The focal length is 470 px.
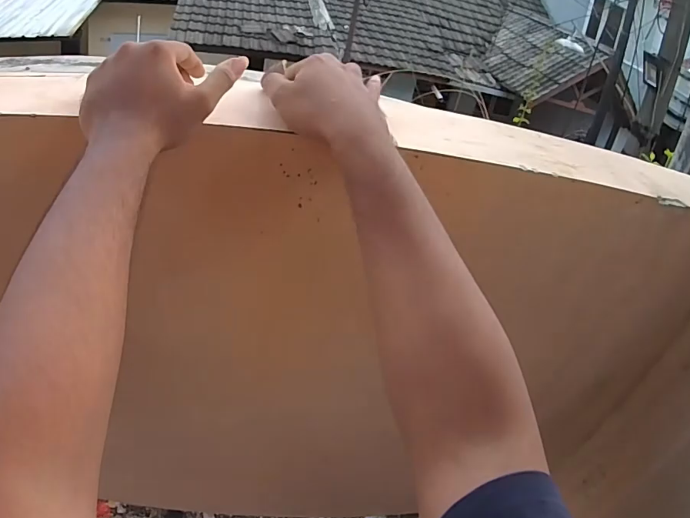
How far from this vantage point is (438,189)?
0.467 meters

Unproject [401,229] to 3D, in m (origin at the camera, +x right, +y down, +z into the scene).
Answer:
(0.039, -0.020, 0.326)

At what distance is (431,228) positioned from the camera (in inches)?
13.06

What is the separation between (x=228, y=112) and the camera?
1.259 feet

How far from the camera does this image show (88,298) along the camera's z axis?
0.221 m

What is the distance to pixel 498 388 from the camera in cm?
27.8

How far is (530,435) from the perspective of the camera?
0.906ft

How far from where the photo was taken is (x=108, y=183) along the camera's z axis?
271 mm

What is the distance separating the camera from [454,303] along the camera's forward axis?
0.997 feet

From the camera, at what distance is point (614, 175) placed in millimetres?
550
